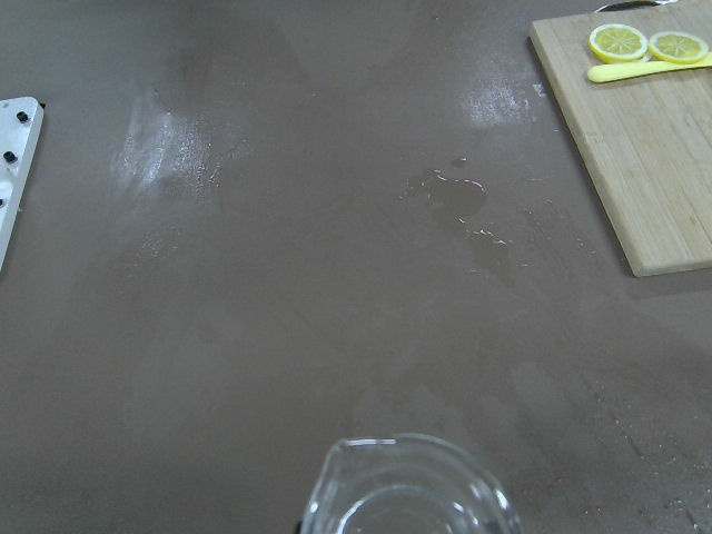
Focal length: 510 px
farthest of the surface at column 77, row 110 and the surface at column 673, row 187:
the surface at column 77, row 110
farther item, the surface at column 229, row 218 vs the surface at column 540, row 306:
the surface at column 229, row 218
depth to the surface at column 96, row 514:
37.4 cm
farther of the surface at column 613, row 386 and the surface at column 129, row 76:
the surface at column 129, row 76
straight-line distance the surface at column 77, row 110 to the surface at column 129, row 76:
7.4 cm
